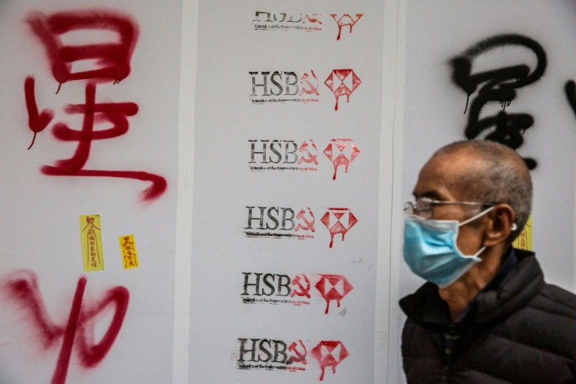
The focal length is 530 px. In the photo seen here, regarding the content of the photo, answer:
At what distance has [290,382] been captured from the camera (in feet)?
7.59

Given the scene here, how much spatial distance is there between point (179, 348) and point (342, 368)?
0.72 meters

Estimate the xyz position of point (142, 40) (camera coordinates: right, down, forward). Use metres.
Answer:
(-0.66, -0.68, 2.41)

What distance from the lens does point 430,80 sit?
226 cm

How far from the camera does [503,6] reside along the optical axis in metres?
2.25

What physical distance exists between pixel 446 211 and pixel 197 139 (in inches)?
46.1

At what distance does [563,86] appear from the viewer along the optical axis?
2.24 m

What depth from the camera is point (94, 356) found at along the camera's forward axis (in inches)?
94.2

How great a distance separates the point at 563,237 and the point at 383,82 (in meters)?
0.99

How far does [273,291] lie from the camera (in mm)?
2322

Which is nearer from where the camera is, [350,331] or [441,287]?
[441,287]

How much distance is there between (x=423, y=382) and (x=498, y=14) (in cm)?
153

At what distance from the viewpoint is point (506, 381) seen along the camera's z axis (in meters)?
1.55

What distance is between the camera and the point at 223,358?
7.68 ft

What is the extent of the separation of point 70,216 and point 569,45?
2.31 m

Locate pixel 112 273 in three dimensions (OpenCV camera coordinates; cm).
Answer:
(-79, 37, 240)

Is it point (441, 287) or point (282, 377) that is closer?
point (441, 287)

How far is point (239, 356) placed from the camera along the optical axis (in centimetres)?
233

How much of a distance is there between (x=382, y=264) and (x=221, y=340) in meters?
0.78

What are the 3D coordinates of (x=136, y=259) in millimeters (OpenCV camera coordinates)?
(-680, 300, 2393)

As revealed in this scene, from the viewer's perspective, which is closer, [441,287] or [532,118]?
[441,287]
